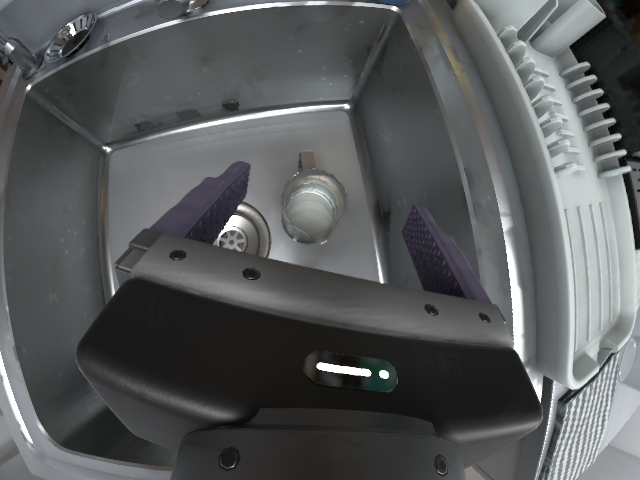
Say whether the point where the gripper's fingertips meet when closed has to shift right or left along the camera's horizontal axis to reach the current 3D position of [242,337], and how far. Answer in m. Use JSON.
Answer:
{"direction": "left", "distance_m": 0.022}

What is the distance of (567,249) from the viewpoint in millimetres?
159

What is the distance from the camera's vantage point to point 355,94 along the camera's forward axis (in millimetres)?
385

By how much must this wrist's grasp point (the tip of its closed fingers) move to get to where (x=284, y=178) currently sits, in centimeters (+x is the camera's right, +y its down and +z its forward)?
(-5.7, -6.0, 20.4)

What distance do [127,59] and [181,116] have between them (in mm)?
142

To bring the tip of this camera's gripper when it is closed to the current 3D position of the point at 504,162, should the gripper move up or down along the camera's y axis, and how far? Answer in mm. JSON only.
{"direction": "up", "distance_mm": 43}

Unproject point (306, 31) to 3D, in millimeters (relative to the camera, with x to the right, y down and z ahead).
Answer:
(-15, -229, 249)

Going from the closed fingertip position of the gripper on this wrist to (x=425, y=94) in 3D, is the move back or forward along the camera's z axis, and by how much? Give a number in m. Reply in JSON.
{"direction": "forward", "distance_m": 0.045}

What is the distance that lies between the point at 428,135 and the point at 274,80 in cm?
21.6

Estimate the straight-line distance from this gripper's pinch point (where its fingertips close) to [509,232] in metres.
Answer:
0.160

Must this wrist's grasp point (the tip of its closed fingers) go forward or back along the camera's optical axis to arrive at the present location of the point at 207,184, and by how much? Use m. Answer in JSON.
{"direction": "back", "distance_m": 0.052}

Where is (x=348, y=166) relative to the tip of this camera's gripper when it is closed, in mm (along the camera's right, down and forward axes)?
(35, -80, 216)

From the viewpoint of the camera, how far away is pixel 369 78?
1.102ft

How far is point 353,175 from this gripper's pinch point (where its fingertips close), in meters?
0.230

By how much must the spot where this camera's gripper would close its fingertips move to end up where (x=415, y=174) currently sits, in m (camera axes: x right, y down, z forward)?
(0.094, -0.042, 0.096)

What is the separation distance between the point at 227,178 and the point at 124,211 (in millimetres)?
326

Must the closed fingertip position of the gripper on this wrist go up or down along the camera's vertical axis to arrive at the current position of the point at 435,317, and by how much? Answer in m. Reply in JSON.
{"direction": "down", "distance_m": 0.049}

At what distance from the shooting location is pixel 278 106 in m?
0.387

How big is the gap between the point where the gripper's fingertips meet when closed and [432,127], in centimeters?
13.4

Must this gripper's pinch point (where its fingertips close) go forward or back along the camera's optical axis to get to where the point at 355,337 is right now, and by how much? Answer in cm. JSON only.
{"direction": "back", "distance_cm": 12.5}
